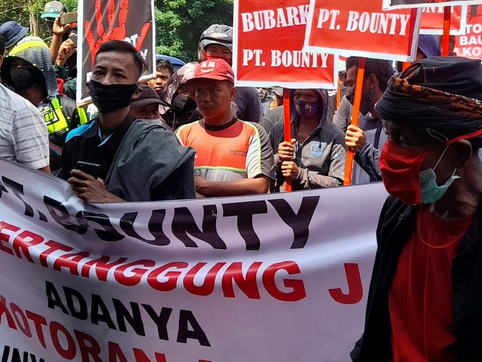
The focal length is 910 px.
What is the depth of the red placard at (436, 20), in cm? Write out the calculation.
Edges: (420, 19), (467, 20)
Actual size ≈ 40.2 cm
Apparent size = √((467 - 420)² + (20 - 19)²) = 47 px
Distance from the camera = focal length × actual size / apparent size = 910 × 40.2 / 47 = 778.3 cm
